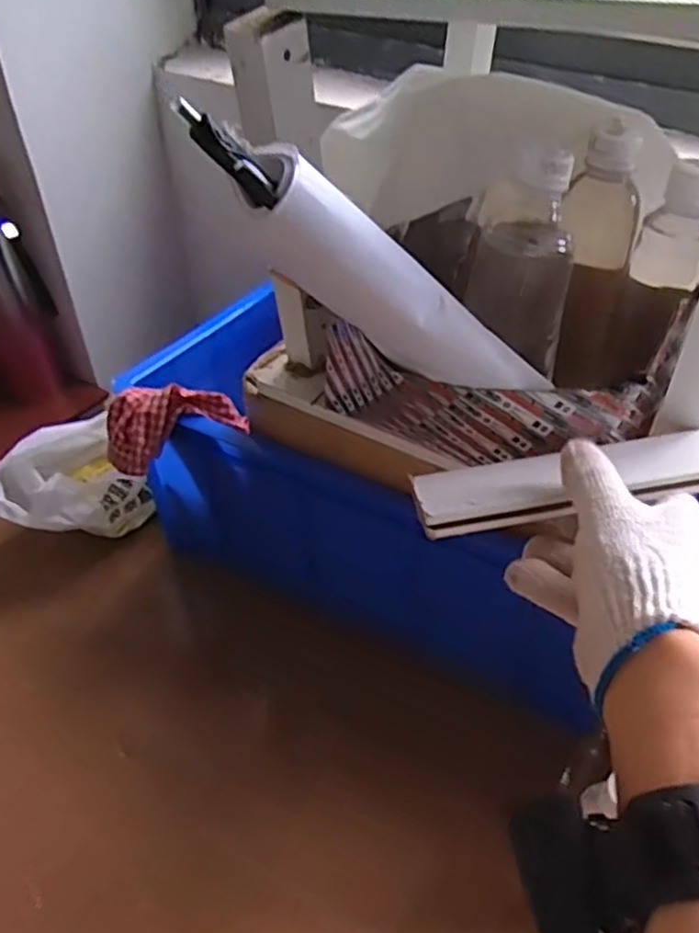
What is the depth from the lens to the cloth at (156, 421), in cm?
61.4
